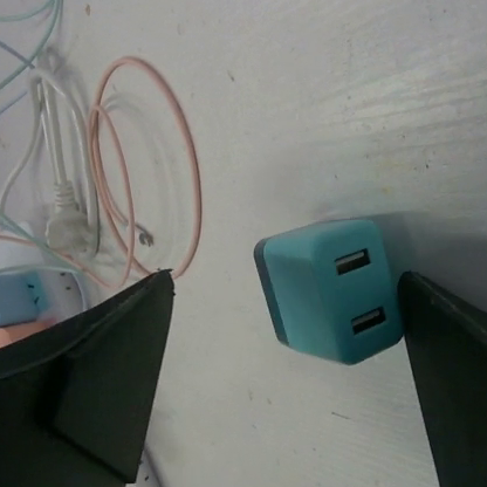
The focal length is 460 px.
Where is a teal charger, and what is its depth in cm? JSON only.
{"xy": [330, 293], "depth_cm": 13.2}
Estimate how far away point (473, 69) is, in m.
0.12
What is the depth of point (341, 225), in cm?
14.0
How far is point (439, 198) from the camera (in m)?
0.14
